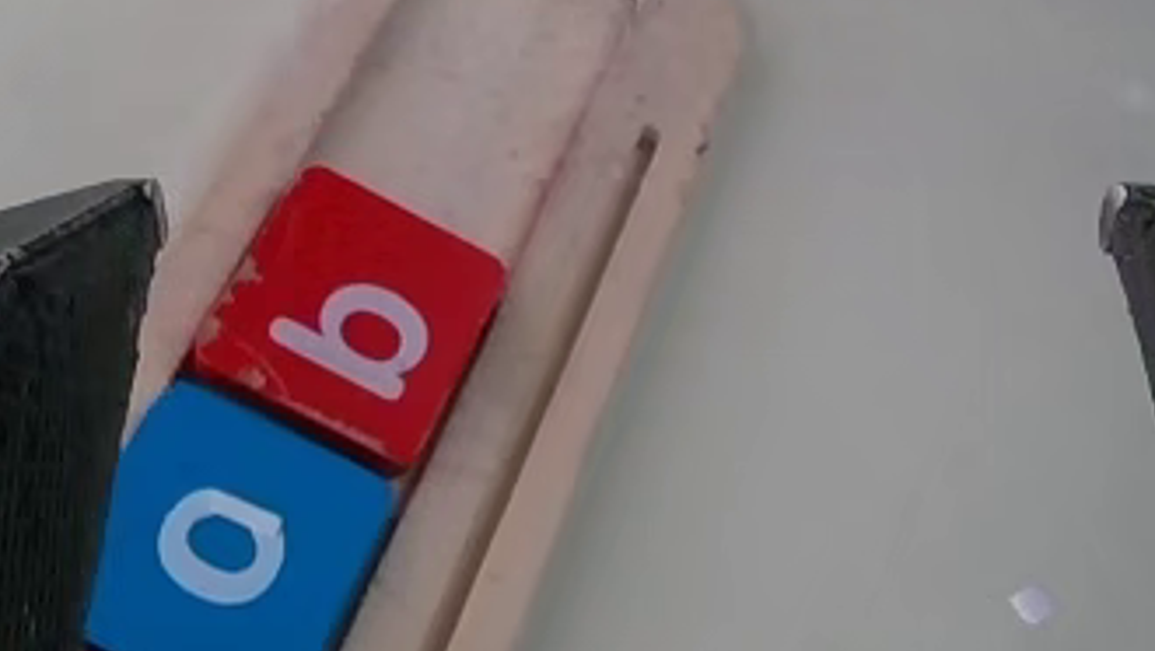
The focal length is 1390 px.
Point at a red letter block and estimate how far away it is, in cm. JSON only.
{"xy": [351, 316], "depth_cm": 17.4}
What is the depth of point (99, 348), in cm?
9.0
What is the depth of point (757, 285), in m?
0.197
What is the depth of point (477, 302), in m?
0.179
